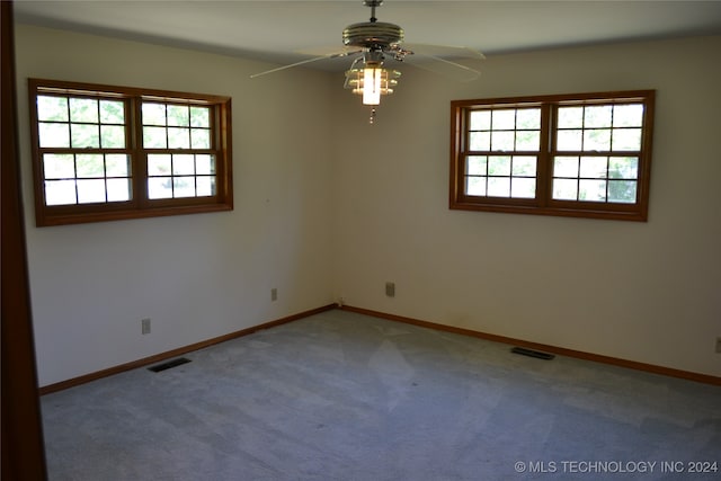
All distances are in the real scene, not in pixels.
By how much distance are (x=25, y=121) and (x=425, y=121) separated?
327 cm

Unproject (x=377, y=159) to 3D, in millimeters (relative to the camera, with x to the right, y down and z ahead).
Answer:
(176, -820, 5723)

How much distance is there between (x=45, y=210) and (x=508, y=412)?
341cm

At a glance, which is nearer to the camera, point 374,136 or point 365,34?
point 365,34

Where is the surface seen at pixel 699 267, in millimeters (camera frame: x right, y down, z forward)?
(2494, 199, 4172)

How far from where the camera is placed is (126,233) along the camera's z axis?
4.34m

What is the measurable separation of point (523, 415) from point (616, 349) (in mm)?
1374

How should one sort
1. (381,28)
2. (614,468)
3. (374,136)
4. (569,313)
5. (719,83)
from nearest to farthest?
(381,28)
(614,468)
(719,83)
(569,313)
(374,136)

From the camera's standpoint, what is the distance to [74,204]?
407 centimetres

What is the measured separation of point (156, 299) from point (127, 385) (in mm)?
765

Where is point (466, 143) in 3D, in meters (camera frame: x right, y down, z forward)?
(0.99, -0.90, 5.24)

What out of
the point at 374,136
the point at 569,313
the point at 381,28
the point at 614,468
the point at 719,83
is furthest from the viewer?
the point at 374,136

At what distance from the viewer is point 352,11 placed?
3295 mm

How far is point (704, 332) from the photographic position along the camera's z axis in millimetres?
4180

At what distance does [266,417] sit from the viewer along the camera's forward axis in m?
3.61

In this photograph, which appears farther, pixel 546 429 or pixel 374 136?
pixel 374 136

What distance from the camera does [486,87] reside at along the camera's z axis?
4.97 m

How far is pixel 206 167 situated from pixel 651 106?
3.62 m

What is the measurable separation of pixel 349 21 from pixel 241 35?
90 cm

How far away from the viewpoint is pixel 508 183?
505cm

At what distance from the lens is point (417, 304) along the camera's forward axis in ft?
18.5

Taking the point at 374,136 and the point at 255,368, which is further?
the point at 374,136

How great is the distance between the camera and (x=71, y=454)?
10.3 ft
